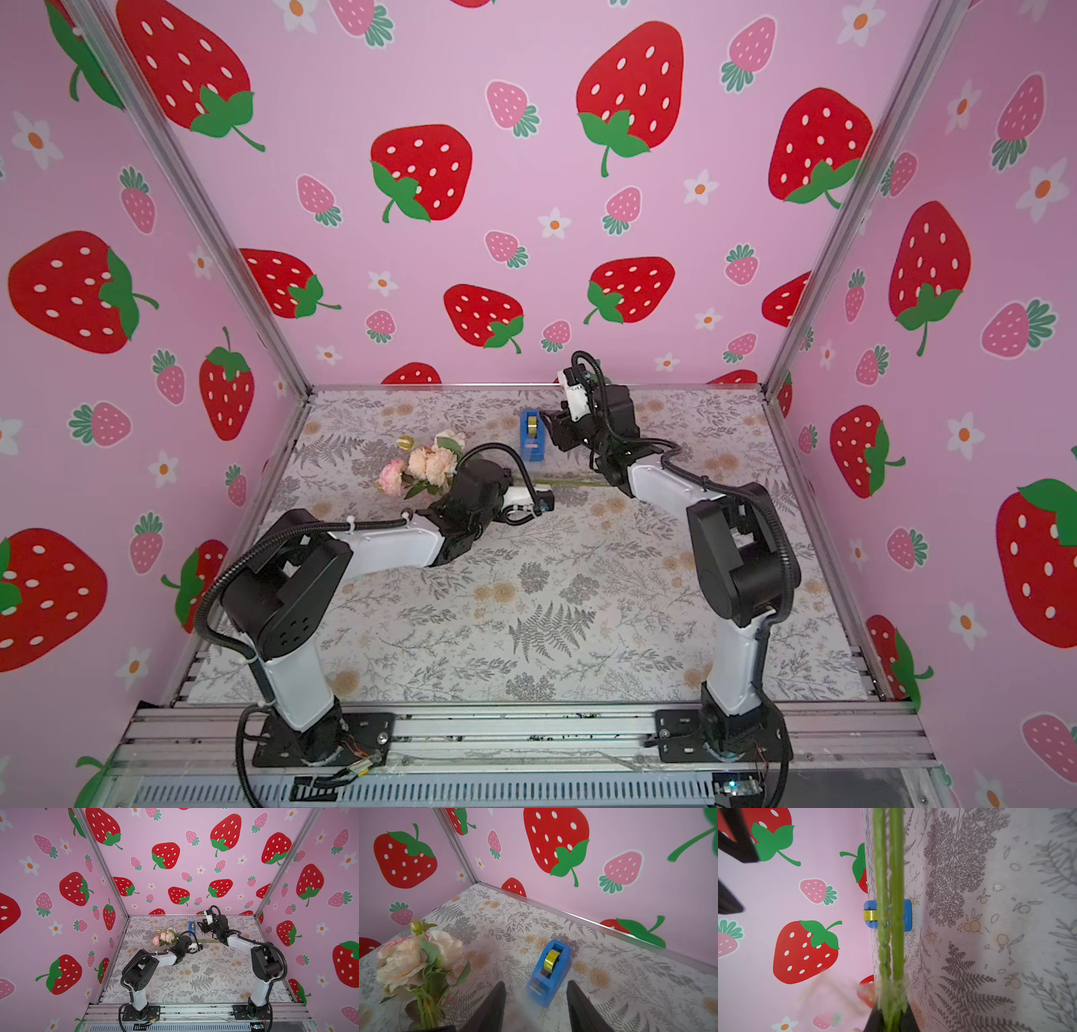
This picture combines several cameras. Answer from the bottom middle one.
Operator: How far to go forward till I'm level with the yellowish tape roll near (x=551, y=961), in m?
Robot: I'd say 0.121 meters.
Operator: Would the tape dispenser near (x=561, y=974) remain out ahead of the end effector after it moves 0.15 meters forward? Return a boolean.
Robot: False
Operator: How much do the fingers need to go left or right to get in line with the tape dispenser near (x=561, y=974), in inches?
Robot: From here, 1.9 inches to the right.
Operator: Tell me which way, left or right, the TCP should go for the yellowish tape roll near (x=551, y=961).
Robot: Easy: right.
